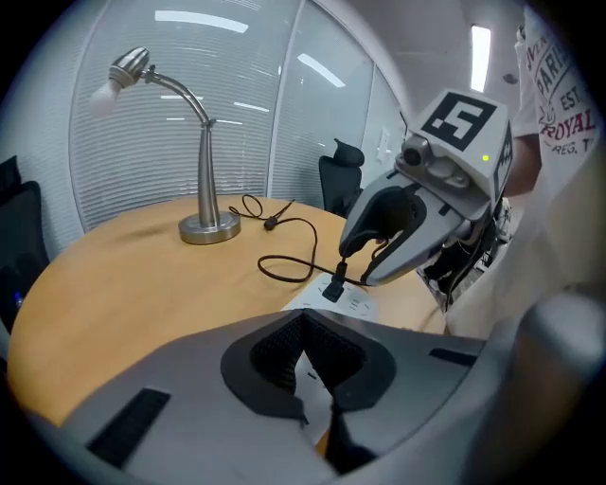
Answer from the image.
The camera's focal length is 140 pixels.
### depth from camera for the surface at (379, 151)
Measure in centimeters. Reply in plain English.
It's about 169.0cm away.

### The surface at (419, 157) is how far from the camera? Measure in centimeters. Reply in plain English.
Roughly 9.5cm from the viewpoint.

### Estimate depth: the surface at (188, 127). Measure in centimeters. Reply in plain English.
I'd say 44.9cm.

